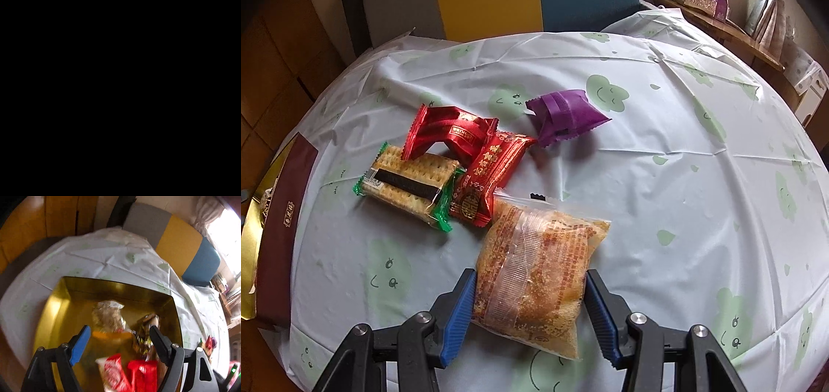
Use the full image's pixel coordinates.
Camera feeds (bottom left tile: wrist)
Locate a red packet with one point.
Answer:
(143, 375)

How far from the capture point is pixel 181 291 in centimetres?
30.2

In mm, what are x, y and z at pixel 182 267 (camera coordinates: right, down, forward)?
(623, -331, 714)

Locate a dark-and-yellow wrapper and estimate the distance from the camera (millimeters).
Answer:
[143,339], 155 millimeters

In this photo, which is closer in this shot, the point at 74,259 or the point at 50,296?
the point at 50,296

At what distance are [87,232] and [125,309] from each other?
3.962 ft

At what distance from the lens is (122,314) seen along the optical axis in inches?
8.31

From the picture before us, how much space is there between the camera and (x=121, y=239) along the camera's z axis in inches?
17.95

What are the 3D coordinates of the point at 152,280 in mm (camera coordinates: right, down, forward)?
(112, -71, 296)

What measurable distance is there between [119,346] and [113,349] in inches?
0.54

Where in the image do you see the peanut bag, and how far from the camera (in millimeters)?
(108, 315), 165 millimeters

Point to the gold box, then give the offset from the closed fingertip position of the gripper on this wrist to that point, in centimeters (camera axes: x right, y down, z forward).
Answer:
(50, 310), offset (-14.2, -1.6, 1.9)

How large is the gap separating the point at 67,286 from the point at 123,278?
0.160 m

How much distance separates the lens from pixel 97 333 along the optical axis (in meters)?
0.159

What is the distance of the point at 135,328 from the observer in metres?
0.200

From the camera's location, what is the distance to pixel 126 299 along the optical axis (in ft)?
0.757

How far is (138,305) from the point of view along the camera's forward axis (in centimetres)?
23.1

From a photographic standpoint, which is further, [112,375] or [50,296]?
[50,296]

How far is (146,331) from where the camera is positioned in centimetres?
16.2

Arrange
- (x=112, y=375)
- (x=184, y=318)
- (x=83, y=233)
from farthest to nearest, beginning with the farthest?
(x=83, y=233)
(x=184, y=318)
(x=112, y=375)

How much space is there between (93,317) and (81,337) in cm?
8.6

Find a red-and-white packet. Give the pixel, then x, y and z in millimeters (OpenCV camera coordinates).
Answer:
[111,372], at (-14, 123, 125)
